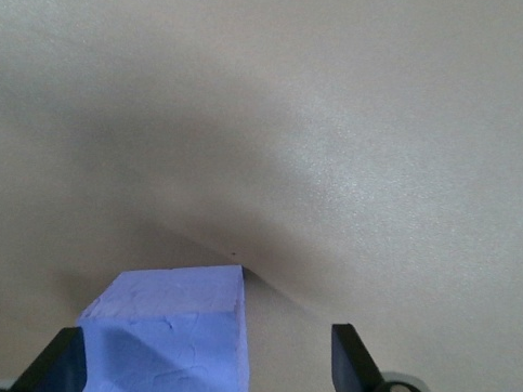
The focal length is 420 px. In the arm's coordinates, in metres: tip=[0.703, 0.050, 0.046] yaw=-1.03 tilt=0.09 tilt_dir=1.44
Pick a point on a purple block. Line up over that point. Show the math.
Purple block: pixel (170, 360)
Going straight down, the gripper lands at: (210, 330)
Gap right in the image ~ -0.014 m
Gap up in the image ~ -0.007 m
Image right, in the arm's axes = (cos(yaw), sin(yaw)) = (cos(-1.03), sin(-1.03)) = (0.515, -0.857)
Image up, in the arm's axes = (-sin(yaw), cos(yaw)) = (0.857, 0.515)
Move = gap right * image right + gap up * image up = -0.014 * (0.515, -0.857) + (-0.007) * (0.857, 0.515) = (-0.013, 0.008) m
New position = tip + move = (0.703, 0.050) + (-0.013, 0.008) = (0.690, 0.058) m
Length of the move = sqrt((-0.013)**2 + 0.008**2) = 0.015 m
Lined up before the move (within 0.02 m)? 0.015 < 0.02, so yes
